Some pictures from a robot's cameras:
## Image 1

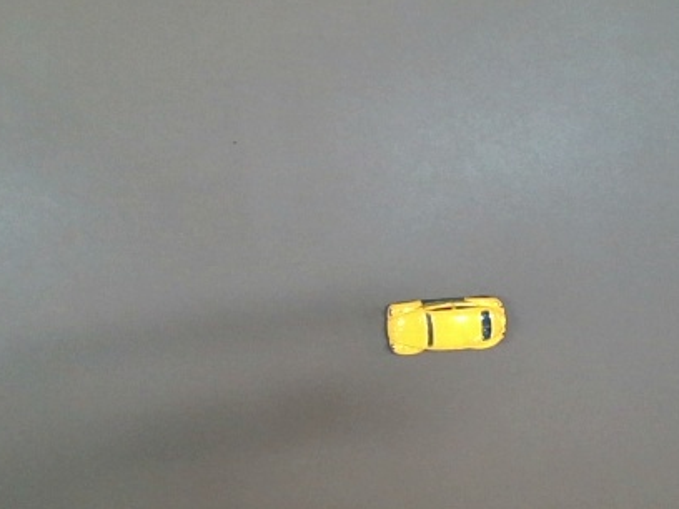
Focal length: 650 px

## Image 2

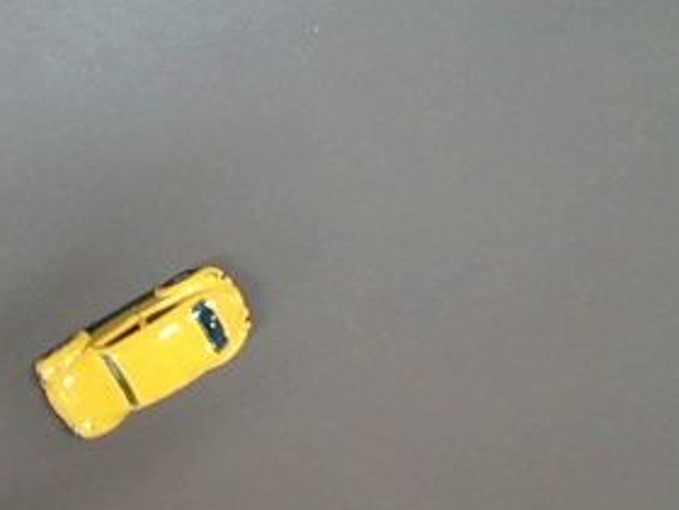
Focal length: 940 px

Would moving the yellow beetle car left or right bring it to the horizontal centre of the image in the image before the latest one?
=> Left.
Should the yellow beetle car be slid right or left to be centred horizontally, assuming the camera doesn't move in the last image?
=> Right.
